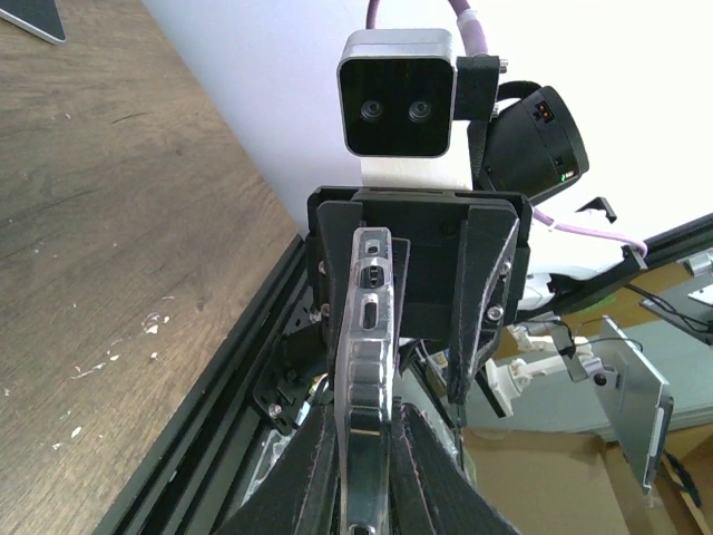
[request] Find the depth of point x=411, y=76. Use meters. Digits only.
[reply] 0.158
[request] what depth is point x=156, y=446 at
Use meters. Digits only.
[reply] 0.354
[request] Estimate how far from the lens point x=593, y=184 is. Use meters. Digits only.
[reply] 0.701
[request] whether point x=601, y=158 is farther from the viewer than point x=501, y=127
Answer yes or no.
[reply] Yes
[request] From this vantage point, how far off is point x=101, y=254? Use meters. Digits only.
[reply] 0.383
[request] Estimate the camera's range to point x=578, y=476. Use meters. Digits only.
[reply] 3.029
[request] Please compute the straight-line distance between point x=578, y=476 and point x=411, y=76. Use meters. Digits only.
[reply] 3.577
